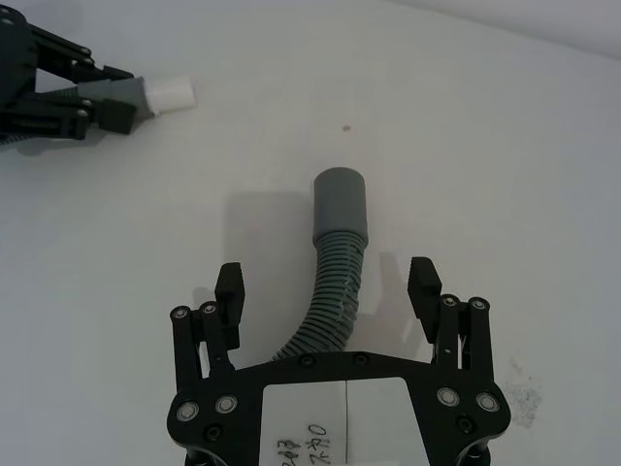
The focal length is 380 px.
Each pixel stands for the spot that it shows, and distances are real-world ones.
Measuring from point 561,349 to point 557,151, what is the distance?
12.0cm

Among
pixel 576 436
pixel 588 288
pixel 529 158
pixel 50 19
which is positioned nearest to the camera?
pixel 576 436

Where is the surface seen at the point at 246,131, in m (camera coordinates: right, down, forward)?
(-0.039, -0.061, 0.229)

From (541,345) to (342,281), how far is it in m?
0.102

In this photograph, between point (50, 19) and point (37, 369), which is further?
point (50, 19)

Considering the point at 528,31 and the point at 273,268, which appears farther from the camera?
the point at 528,31

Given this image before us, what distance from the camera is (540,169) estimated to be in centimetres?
22.1

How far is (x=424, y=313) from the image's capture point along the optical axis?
0.157 metres

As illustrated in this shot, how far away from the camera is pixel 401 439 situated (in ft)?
0.314

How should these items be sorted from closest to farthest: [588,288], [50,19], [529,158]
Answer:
[588,288], [529,158], [50,19]

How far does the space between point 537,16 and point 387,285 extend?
25.0cm

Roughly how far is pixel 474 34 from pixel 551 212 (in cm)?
14.9

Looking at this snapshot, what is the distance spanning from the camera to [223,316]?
150mm

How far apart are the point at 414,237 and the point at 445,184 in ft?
0.129

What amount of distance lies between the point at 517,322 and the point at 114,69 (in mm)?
264

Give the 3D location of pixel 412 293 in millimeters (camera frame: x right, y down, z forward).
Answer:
(44, 27, 167)

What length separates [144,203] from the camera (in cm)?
20.5

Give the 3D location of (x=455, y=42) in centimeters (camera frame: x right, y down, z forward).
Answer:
(10.2, -13.6, 27.0)

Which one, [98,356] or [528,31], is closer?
[98,356]

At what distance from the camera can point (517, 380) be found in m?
0.168

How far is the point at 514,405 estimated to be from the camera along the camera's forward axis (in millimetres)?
164

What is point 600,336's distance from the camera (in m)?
0.177

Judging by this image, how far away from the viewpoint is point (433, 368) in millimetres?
115
